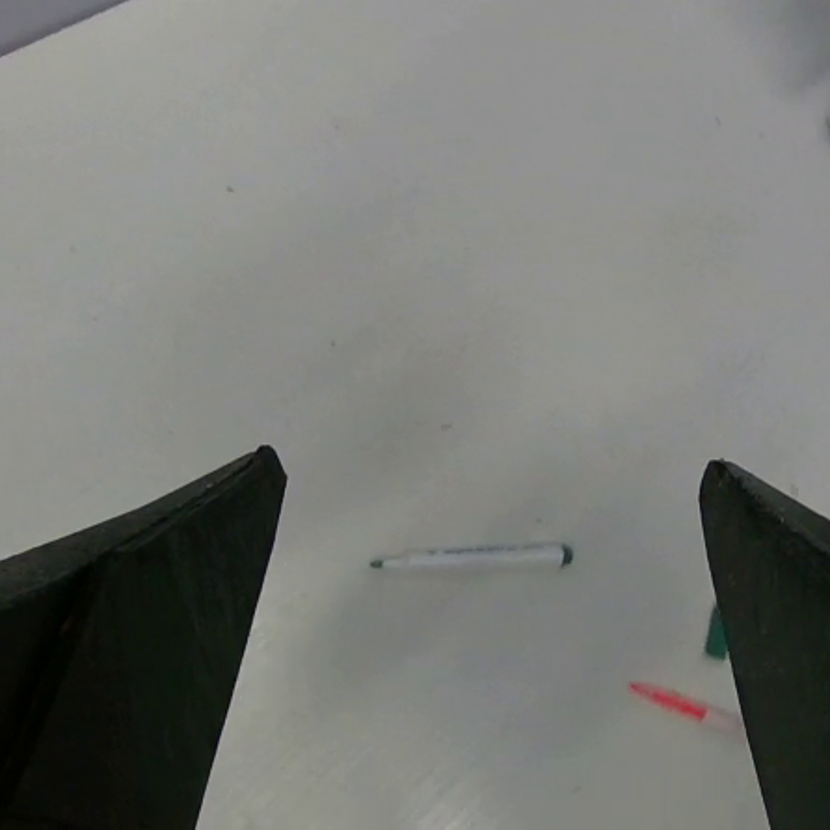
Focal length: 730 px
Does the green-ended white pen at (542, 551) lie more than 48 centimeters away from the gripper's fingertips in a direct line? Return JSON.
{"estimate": false}
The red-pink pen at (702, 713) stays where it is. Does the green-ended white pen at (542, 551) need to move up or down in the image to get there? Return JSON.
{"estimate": "down"}
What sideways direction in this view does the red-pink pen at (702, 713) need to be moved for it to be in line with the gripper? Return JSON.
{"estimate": "left"}
